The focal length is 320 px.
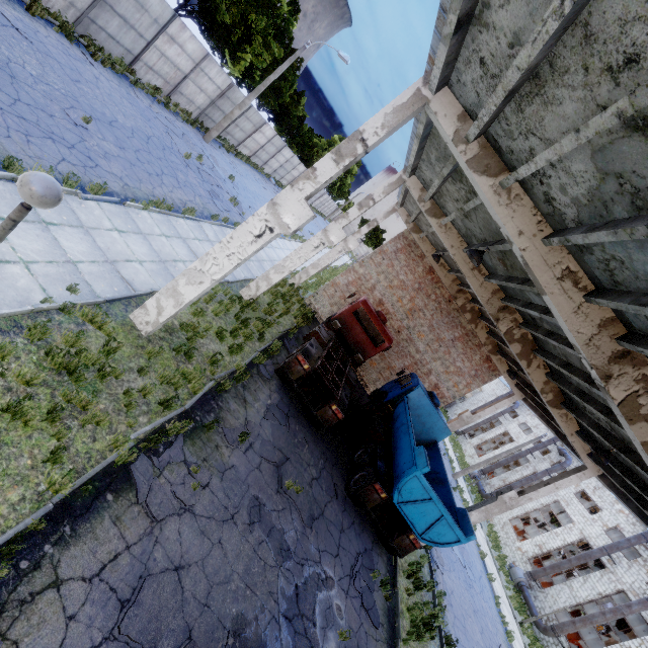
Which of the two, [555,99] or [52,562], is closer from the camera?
[555,99]

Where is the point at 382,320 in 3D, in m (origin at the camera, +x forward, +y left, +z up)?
(16.89, -3.04, 0.18)

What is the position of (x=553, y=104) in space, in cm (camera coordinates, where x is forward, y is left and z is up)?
(387, -274, 262)

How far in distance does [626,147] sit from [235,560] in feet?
28.6

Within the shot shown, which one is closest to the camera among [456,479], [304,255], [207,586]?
[207,586]

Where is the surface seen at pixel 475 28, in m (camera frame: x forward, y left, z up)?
(4.14, -1.93, 3.77)

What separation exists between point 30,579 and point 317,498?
285 inches

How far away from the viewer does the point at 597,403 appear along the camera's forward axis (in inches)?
361

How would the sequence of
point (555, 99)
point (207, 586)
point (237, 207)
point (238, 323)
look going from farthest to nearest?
point (237, 207) → point (238, 323) → point (207, 586) → point (555, 99)

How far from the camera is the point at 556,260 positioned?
19.0 ft

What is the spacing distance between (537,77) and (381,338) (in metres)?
17.2

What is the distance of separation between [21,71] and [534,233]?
46.1 ft

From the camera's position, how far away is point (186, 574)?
216 inches

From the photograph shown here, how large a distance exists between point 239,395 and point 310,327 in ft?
31.7

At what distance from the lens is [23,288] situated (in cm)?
584

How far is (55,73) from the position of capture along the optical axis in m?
10.7

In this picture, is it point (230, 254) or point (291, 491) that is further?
point (291, 491)

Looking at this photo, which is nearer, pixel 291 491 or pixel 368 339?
pixel 291 491

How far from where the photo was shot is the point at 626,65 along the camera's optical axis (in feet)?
9.35

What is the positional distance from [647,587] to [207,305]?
1359 inches

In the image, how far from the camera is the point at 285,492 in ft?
28.4

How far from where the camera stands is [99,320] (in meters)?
6.54

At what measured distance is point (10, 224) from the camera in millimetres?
3027
